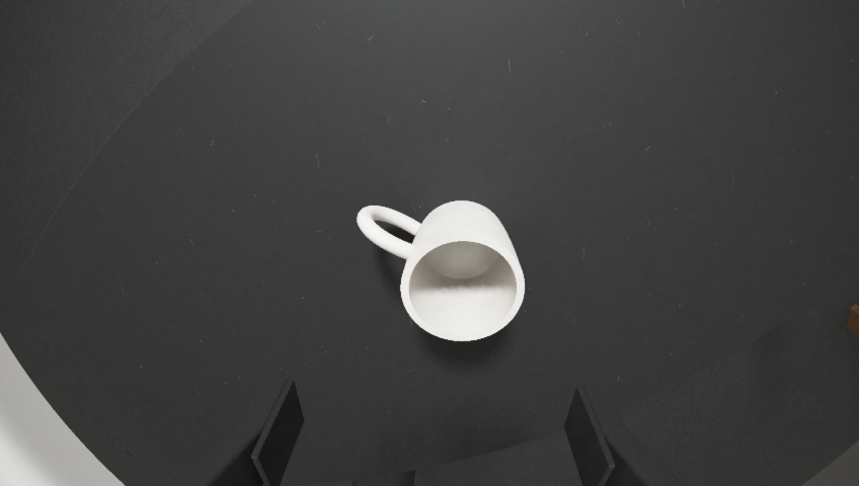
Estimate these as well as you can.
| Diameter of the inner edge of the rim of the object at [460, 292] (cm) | 6.5 |
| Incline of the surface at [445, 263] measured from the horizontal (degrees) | 0 |
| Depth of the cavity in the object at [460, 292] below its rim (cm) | 7.2 |
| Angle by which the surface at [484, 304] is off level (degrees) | 89 |
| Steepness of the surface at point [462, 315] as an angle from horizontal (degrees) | 89 |
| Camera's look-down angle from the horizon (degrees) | 67 |
